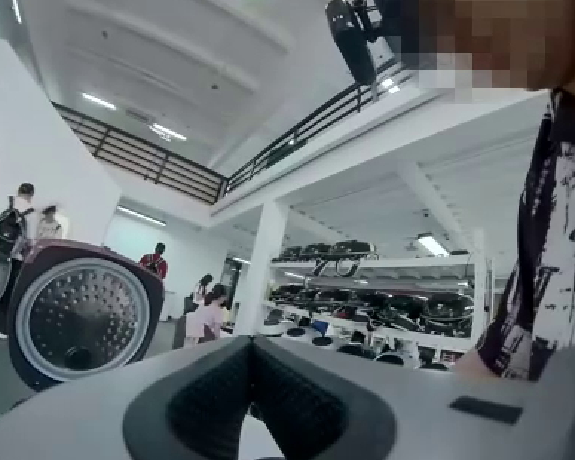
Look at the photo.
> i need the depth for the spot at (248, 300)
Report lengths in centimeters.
244.1 centimeters.
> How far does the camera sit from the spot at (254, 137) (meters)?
5.484 meters.
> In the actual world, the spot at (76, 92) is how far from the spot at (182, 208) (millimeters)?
6132 millimeters.
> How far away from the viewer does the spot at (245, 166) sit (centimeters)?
442.1 centimeters.
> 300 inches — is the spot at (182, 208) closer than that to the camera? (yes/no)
Yes.
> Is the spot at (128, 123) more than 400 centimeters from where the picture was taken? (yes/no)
Yes.
